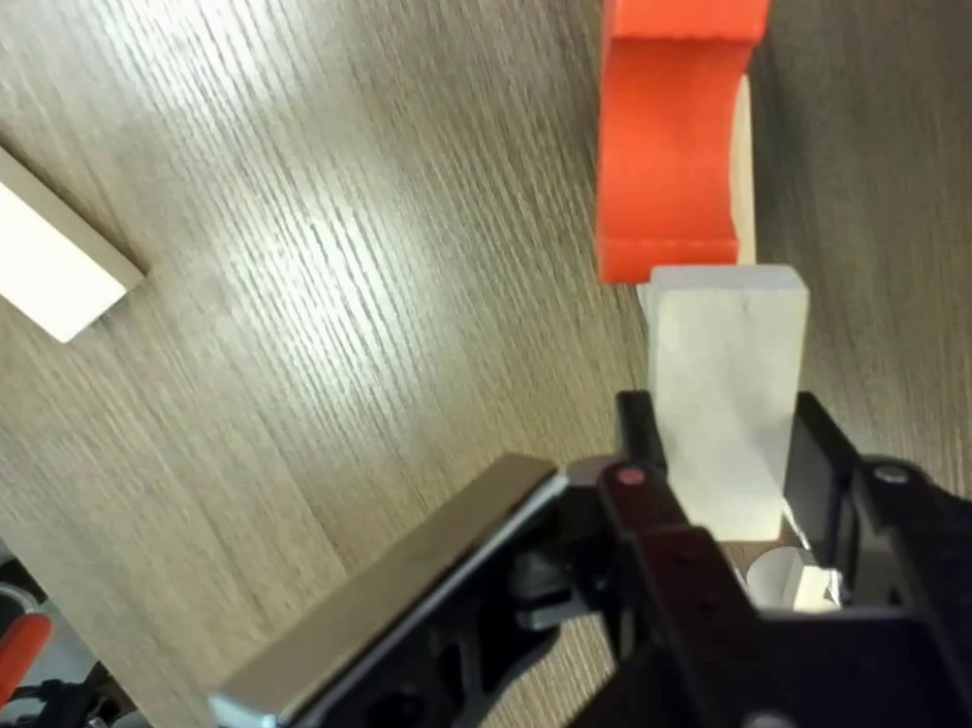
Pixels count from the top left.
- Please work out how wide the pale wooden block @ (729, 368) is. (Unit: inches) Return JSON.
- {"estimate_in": 1}
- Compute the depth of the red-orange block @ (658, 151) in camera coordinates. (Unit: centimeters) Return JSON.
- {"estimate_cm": 17}
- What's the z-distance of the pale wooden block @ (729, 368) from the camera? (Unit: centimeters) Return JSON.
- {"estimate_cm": 15}
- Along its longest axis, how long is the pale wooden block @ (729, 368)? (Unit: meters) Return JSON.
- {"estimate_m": 0.06}
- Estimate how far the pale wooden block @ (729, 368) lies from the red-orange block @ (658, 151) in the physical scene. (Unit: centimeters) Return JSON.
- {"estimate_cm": 5}
